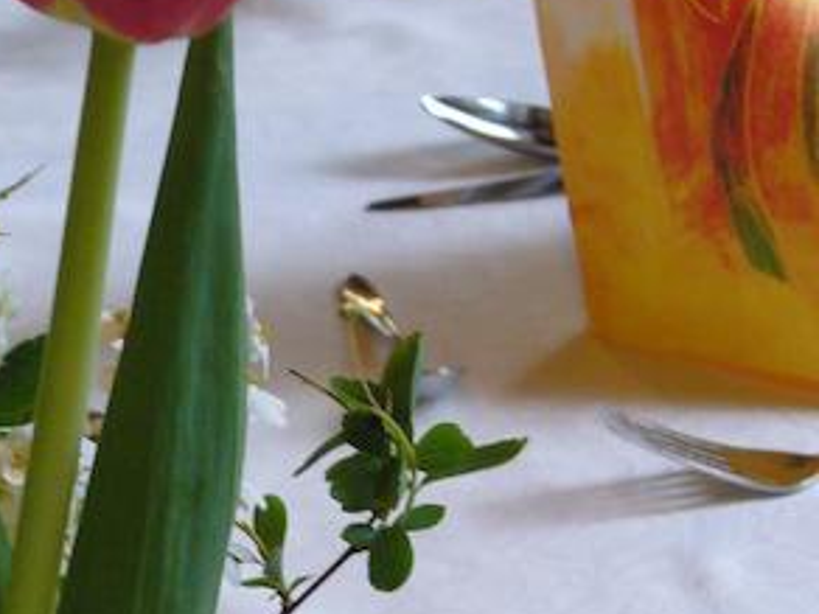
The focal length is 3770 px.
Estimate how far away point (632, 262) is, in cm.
97.4
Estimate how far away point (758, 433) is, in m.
0.94
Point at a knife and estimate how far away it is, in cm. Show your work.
Pixel: (475, 192)
Opposite edges: (366, 208), (562, 183)
Apparent size = sqrt((562 - 366)^2 + (208 - 183)^2) = 198 px
True size: about 5.7 cm
Depth = focal length * true size / apparent size = 3770 * 5.7 / 198 = 108.5 cm
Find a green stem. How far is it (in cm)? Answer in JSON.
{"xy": [43, 514], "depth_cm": 59.1}
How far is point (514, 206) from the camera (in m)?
1.07
